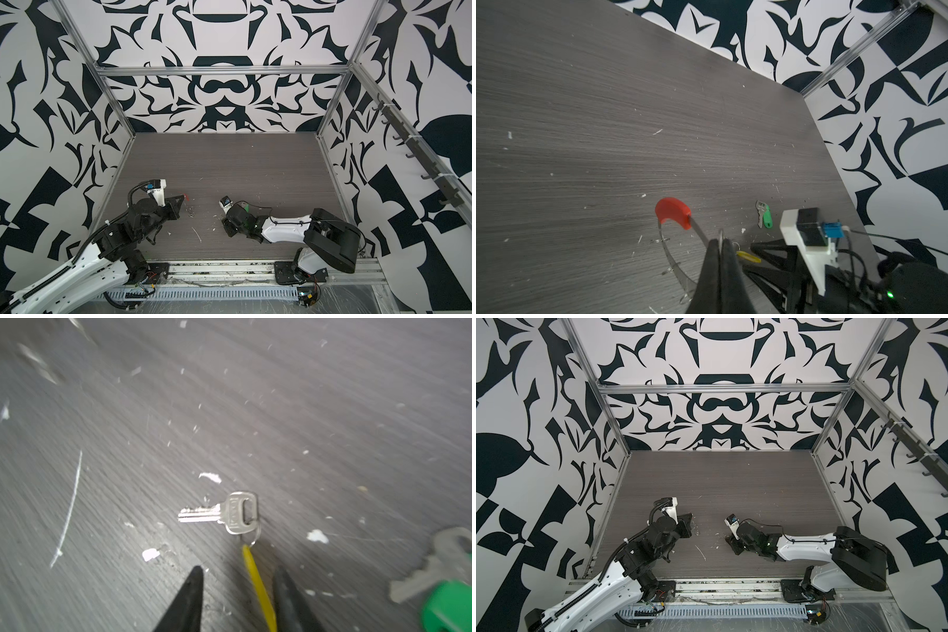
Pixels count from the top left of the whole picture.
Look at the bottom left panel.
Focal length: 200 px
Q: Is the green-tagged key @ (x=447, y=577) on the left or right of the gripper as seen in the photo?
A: right
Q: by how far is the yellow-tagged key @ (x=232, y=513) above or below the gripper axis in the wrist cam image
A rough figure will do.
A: up 2 millimeters
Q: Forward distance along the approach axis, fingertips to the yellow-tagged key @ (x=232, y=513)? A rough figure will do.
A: about 40 millimeters
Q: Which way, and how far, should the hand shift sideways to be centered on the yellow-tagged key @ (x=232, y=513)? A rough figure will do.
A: left 3 millimeters
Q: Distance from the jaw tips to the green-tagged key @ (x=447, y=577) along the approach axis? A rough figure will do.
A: about 5 millimeters
